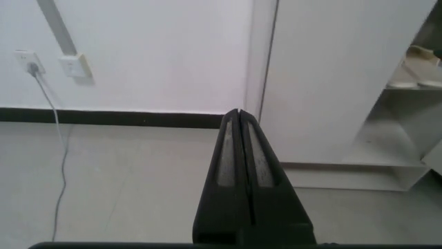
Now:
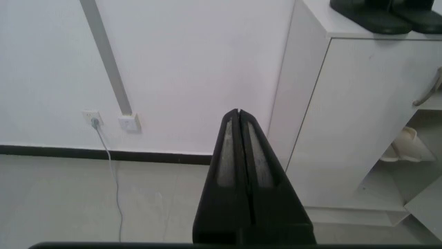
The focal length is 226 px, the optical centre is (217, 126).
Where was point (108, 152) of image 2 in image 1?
[56, 112]
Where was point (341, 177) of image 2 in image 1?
[339, 107]
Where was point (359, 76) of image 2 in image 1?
out of view
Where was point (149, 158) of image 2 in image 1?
[107, 119]
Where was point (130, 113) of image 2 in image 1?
[74, 53]
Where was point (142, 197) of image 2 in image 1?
[94, 163]
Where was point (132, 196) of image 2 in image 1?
[81, 162]
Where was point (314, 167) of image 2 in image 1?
[301, 87]
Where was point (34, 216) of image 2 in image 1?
out of view
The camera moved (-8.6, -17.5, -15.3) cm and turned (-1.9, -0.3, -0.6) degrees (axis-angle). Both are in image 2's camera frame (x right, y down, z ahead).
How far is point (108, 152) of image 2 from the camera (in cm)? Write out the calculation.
In image 1: (56, 112)
Lens distortion: small
Without the rotation = (56, 112) rotated by (1.9, 0.3, 0.6) degrees = (58, 103)
Parallax in x = 58 - 108 = -50 px
Pixels from centre = 58 - 217 = -159 px
Depth = (focal length * move right - pixels from centre * move ahead) / parallax = (226 * (-8.6) - (-159) * (-15.3)) / (-50) = (-1943.6 - 2432.7) / (-50) = -4376.3 / (-50) = 87.5 cm
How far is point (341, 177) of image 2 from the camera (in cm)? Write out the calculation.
In image 1: (339, 107)
Lens distortion: small
Without the rotation = (339, 107) rotated by (1.9, 0.3, 0.6) degrees = (341, 101)
Parallax in y = 101 - 177 = -76 px
Pixels from centre = 101 - 126 = -25 px
Depth = (focal length * move down - pixels from centre * move ahead) / parallax = (226 * (-17.5) - (-25) * (-15.3)) / (-76) = (-3955 - 382.5) / (-76) = -4337.5 / (-76) = 57.1 cm
